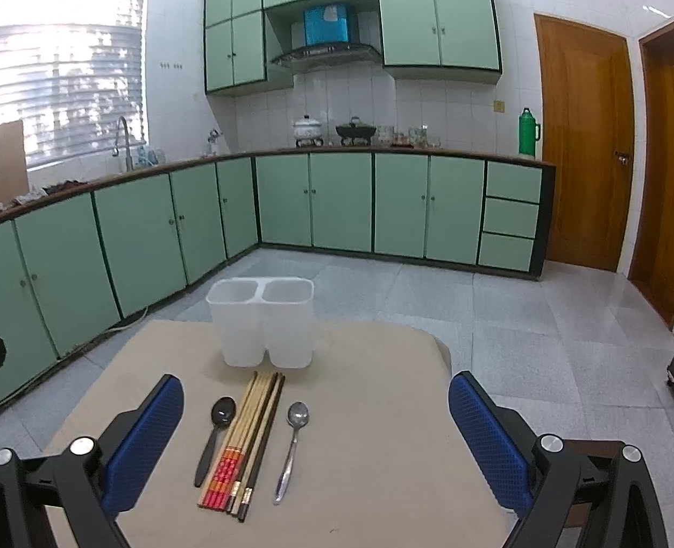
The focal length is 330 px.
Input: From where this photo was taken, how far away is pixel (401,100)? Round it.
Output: 235 centimetres
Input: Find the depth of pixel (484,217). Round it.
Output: 196 centimetres
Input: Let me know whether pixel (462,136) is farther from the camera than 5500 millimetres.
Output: no
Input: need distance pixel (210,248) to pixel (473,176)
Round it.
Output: 176 centimetres
